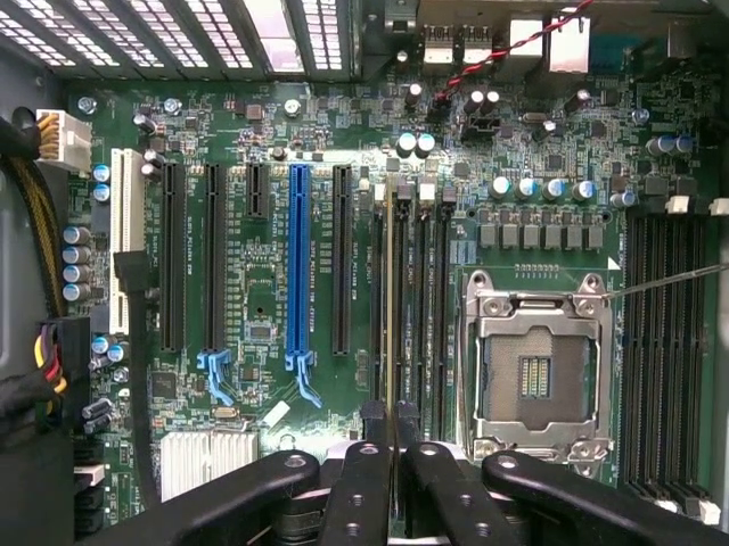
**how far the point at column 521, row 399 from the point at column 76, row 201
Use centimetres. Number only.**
23.8

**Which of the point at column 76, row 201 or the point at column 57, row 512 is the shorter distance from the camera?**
point at column 57, row 512

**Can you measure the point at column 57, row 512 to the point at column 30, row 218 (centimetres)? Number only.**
13.0

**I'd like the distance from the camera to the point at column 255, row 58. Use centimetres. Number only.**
19.5

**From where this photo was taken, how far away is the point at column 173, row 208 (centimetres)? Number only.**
21.1

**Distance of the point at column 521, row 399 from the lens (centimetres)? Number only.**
21.8

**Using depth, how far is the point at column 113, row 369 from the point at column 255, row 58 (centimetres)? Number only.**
16.3

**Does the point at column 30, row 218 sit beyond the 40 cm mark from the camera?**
No

